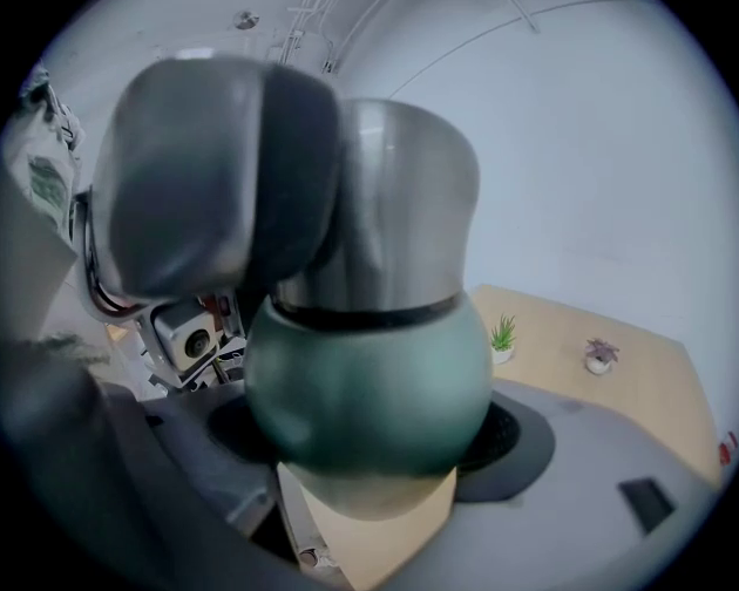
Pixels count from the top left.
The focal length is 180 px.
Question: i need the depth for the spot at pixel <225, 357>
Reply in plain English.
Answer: The camera depth at the spot at pixel <225, 357> is 1.702 metres.

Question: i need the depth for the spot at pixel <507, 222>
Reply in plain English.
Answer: The camera depth at the spot at pixel <507, 222> is 0.702 metres.

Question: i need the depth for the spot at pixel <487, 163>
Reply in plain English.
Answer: The camera depth at the spot at pixel <487, 163> is 0.666 metres.

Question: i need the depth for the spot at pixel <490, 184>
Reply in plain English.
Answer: The camera depth at the spot at pixel <490, 184> is 0.699 metres.

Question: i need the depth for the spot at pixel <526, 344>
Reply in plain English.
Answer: The camera depth at the spot at pixel <526, 344> is 0.414 metres.

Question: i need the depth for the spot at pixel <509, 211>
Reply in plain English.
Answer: The camera depth at the spot at pixel <509, 211> is 0.674 metres.

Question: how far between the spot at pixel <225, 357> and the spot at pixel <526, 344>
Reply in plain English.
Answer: Measured point to point, the spot at pixel <225, 357> and the spot at pixel <526, 344> are 2.579 metres apart.

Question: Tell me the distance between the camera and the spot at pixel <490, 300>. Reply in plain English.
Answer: The z-distance from the camera to the spot at pixel <490, 300> is 0.695 metres.

